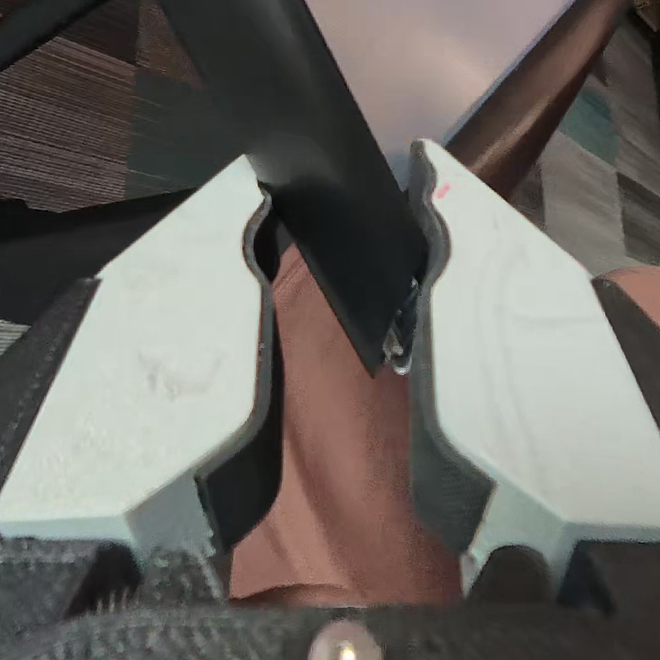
1. camera to point (124, 212) distance pls
Round it. Don't use digits.
seventy-one centimetres
2. Is point (139, 485) nearer than 9.9 centimetres to the camera or not? True or false?
true
3. From the camera, how far is point (110, 514)? Round it. Don't use digits.
seven centimetres
4. How far away from the viewer does point (303, 208) sit? Round it. Don't use digits.
eleven centimetres
5. Find which of point (274, 329) and point (355, 309) lies farther from the camera.
point (355, 309)
6. Next, the distance between point (365, 300) and point (124, 212). Round it. Don't use digits.
sixty-five centimetres
7. Estimate how far point (139, 485) lies from point (303, 208) in the physical scene. Round it. Don't use digits.
six centimetres
